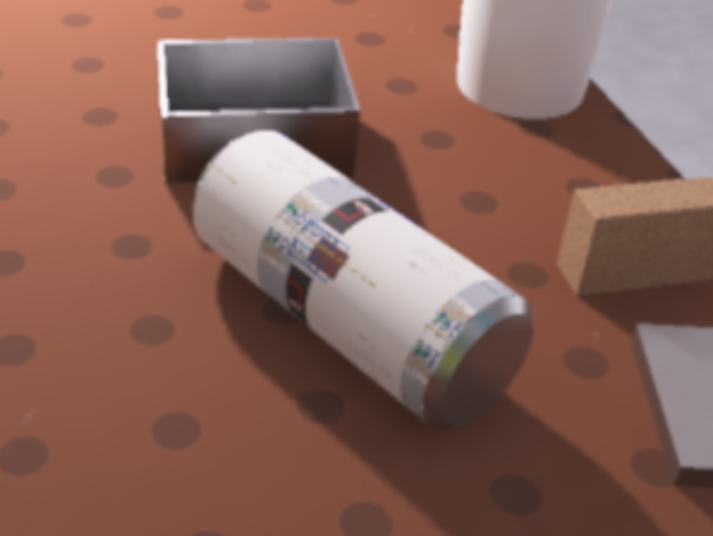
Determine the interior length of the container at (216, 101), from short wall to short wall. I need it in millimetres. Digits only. 82
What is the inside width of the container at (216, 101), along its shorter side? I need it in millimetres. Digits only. 63
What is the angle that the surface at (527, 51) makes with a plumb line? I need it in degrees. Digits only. 3
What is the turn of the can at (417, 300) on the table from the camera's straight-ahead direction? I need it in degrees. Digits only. 47
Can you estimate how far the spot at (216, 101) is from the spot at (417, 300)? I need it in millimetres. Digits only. 217
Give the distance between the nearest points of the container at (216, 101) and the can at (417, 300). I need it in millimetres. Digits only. 28
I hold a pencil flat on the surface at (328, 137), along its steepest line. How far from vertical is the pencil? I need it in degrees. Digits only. 0
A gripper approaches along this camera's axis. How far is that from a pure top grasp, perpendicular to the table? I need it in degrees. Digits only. 51
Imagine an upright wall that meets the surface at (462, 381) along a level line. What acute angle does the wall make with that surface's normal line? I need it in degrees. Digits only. 89
